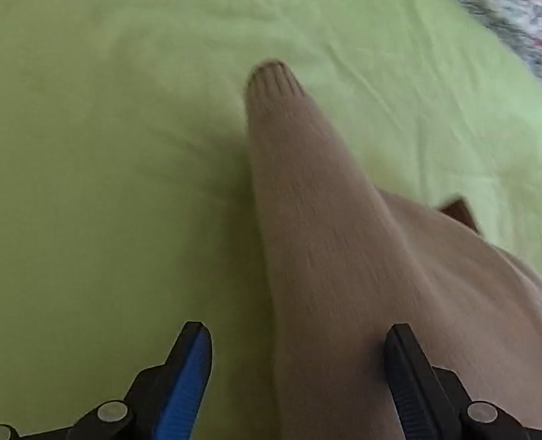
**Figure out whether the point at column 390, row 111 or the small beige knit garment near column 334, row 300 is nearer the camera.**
The small beige knit garment near column 334, row 300 is nearer the lens.

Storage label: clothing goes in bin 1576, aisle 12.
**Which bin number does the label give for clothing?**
Bin 1576.

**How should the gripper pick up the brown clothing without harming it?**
Pinch a fold gently and lift slowly.

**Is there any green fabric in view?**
Yes, there is.

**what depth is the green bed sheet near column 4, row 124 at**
6.1 in from the camera.

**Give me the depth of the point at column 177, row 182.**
Depth: 7.5 in.

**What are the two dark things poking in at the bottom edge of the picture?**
The gripper's fingers.

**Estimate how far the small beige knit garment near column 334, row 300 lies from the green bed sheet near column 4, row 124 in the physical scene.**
~6.3 in

